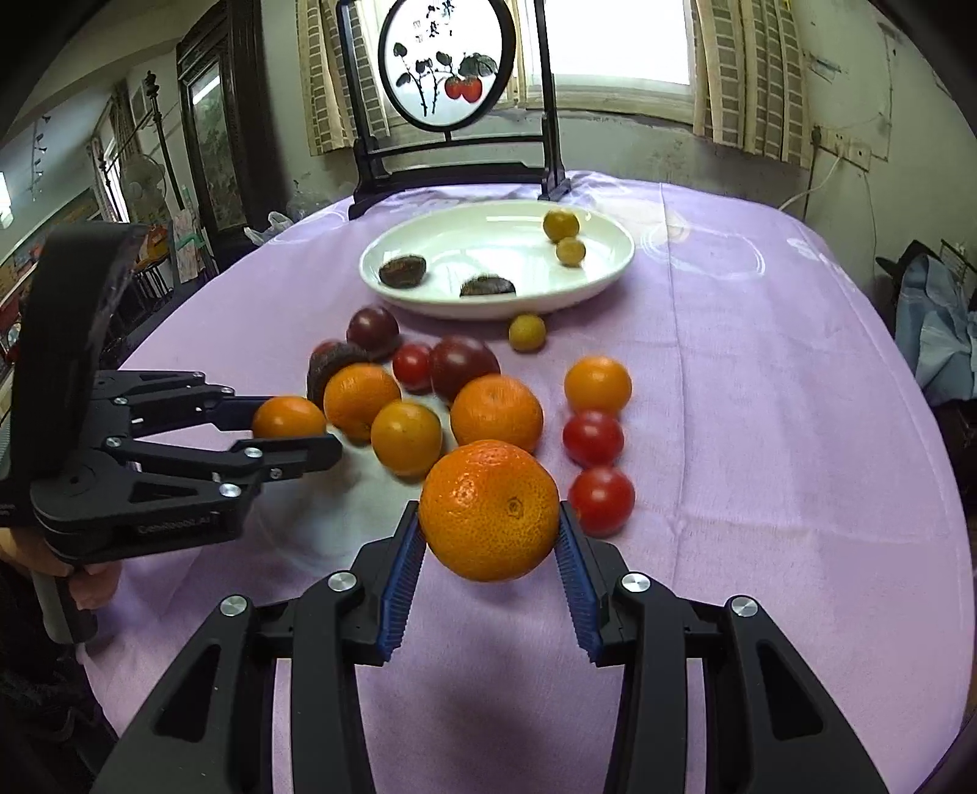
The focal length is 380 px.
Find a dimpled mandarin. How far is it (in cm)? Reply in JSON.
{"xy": [489, 510], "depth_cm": 10.0}
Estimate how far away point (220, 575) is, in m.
0.154
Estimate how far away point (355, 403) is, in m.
0.190
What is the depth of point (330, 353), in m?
0.213
